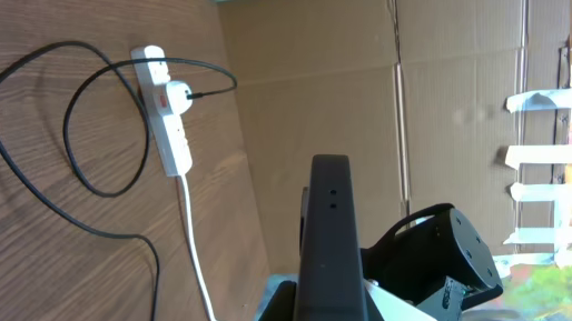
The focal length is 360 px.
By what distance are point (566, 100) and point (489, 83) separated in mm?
201

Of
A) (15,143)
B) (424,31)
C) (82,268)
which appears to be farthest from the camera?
(424,31)

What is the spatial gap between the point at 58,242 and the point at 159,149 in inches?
9.32

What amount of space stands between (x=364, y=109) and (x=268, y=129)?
0.269 meters

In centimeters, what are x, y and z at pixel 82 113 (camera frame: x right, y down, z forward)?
(-24.1, -5.5, 44.8)

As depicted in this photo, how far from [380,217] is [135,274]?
721 mm

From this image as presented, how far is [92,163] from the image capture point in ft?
1.488

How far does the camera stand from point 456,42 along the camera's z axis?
34.41 inches

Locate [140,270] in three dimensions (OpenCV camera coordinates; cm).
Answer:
(-20.2, 15.5, 51.4)

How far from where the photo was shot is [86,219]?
0.429 metres

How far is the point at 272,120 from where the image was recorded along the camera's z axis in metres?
1.012

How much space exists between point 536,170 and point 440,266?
91.1 cm

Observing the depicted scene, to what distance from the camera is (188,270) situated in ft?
2.125

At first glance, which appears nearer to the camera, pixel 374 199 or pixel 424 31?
pixel 424 31

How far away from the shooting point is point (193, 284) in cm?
65.4

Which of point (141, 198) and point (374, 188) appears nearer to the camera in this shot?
point (141, 198)

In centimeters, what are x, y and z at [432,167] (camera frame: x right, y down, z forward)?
(40.4, 1.9, 97.1)

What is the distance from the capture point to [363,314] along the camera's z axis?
6.6 centimetres

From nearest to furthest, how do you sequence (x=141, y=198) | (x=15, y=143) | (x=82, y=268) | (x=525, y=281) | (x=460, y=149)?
(x=15, y=143) < (x=82, y=268) < (x=141, y=198) < (x=460, y=149) < (x=525, y=281)

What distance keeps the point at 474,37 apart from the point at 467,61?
0.059 meters

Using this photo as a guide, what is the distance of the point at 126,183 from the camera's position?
509 millimetres

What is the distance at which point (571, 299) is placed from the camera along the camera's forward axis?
3.319 ft

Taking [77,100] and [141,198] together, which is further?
[141,198]
